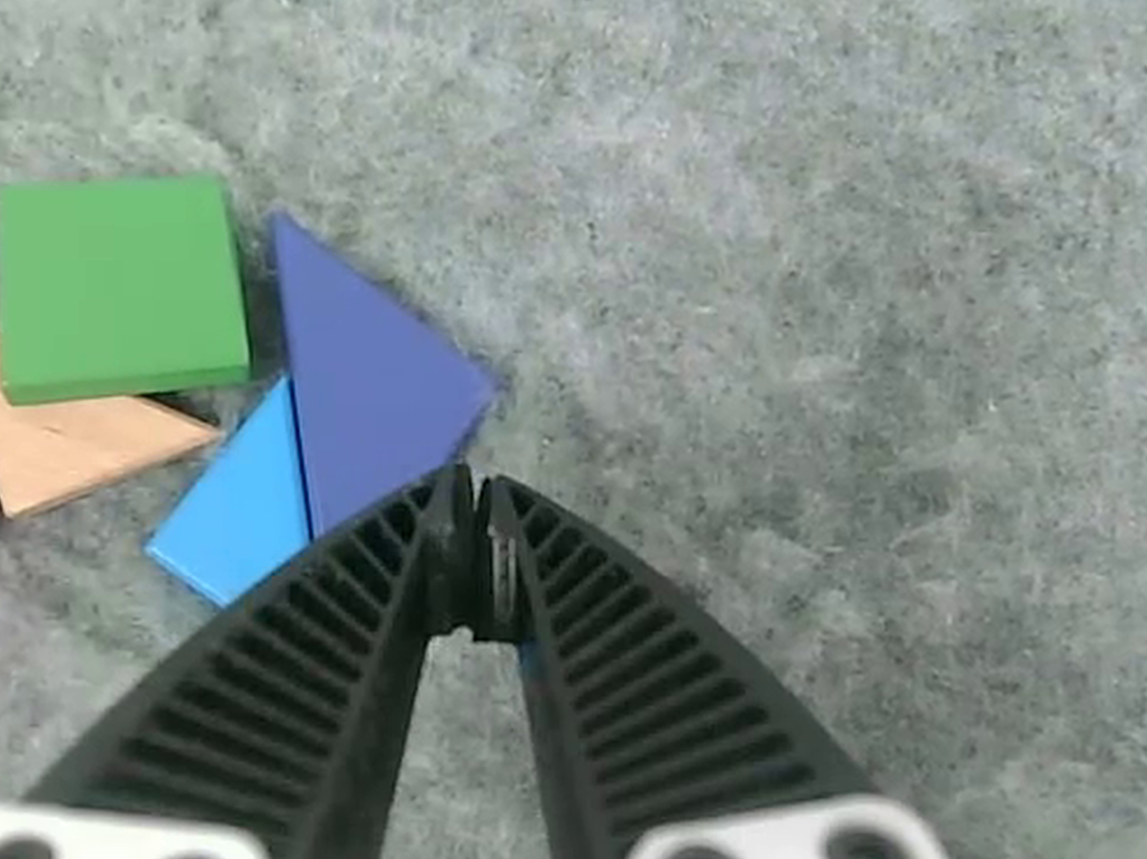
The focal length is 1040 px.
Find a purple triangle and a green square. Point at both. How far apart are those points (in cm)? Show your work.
Purple triangle: pixel (388, 402), depth ~ 17.1 cm
Green square: pixel (121, 289), depth ~ 16.2 cm
Difference across the image ~ 4.4 cm
Depth difference = 17.1 - 16.2 = 0.9 cm
Total distance = sqrt(difference across the image**2 + depth difference**2) = sqrt(4.4**2 + 0.9**2) = 4.5 cm
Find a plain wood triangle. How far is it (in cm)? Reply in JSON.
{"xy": [49, 451], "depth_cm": 16.1}
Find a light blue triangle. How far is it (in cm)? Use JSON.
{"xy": [240, 525], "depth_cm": 16.2}
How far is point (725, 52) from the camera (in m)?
0.208
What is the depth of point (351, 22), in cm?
19.4
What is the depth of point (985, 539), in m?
0.191
